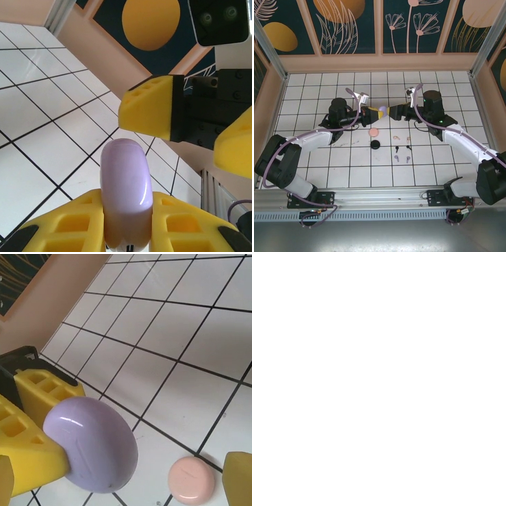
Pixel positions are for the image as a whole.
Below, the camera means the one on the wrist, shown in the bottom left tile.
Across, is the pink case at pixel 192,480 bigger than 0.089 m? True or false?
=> false
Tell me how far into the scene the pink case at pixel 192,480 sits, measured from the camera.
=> roughly 0.277 m
